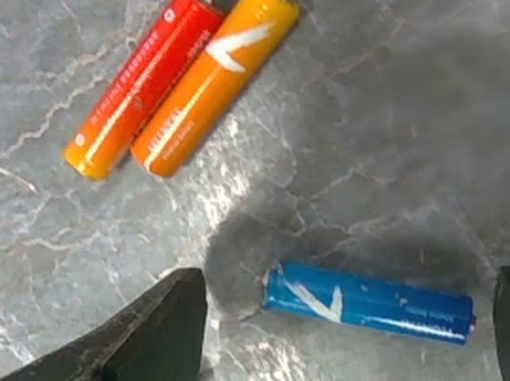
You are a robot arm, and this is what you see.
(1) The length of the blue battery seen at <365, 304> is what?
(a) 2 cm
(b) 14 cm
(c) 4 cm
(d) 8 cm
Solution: (c) 4 cm
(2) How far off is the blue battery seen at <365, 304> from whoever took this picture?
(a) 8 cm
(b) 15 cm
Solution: (b) 15 cm
